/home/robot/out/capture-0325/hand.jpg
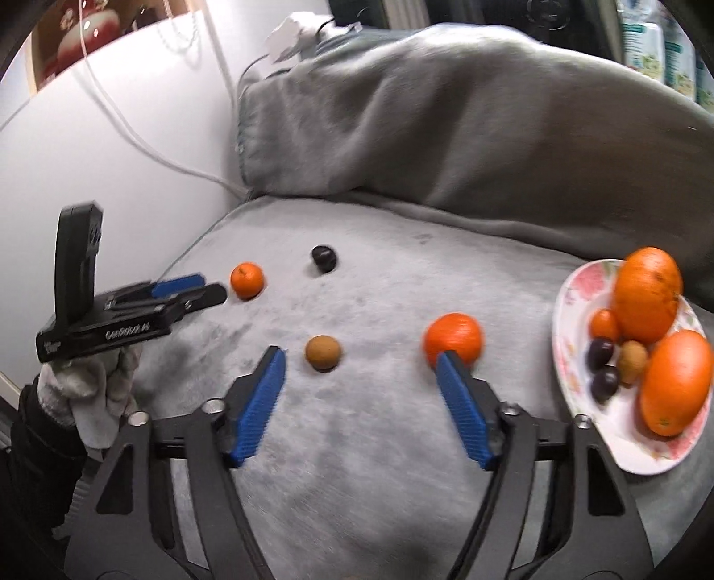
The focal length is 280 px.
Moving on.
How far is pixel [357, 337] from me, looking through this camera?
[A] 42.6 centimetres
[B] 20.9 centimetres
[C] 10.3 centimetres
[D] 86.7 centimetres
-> [B]
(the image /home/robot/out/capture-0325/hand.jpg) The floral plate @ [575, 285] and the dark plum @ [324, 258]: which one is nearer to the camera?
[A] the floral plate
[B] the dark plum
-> [A]
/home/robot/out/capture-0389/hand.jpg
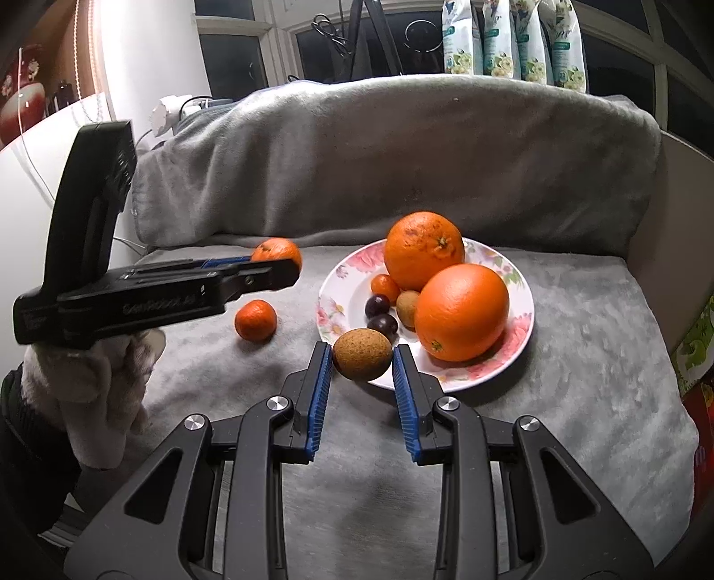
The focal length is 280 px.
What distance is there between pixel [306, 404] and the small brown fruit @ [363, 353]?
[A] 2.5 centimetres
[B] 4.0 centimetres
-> [B]
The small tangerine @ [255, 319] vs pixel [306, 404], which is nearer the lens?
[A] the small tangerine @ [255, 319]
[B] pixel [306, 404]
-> [B]
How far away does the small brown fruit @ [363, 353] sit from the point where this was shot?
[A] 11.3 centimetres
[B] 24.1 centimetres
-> [A]
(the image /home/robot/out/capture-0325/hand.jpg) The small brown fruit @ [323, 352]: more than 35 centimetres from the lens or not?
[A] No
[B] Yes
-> [A]
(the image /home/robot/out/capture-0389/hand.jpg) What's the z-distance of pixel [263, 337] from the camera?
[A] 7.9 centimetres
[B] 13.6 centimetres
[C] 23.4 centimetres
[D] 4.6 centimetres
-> [C]
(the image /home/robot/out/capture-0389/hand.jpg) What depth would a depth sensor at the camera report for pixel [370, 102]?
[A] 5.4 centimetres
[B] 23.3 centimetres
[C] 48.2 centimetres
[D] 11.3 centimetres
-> [B]
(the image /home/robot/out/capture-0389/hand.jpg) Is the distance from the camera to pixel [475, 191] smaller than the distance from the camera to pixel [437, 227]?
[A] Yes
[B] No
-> [B]
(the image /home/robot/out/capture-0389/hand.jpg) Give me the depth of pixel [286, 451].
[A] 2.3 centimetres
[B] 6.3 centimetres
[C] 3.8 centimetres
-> [B]
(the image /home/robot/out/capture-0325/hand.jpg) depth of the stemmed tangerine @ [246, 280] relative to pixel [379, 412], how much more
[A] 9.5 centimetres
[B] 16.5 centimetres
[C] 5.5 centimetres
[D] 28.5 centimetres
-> [A]
